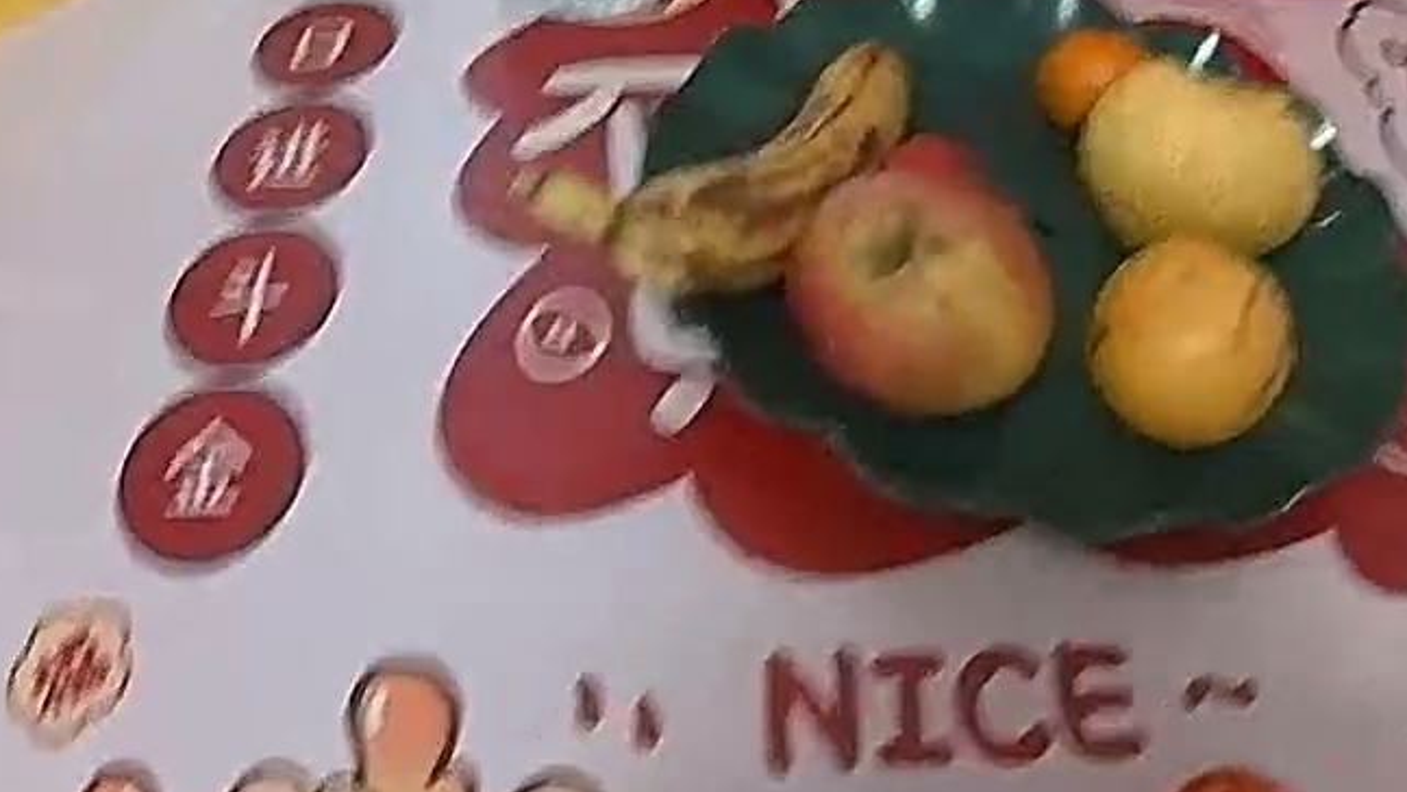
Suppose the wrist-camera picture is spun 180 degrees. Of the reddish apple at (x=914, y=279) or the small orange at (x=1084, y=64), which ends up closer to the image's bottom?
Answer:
The small orange.
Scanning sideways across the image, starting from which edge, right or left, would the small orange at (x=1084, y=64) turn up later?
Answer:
Left.
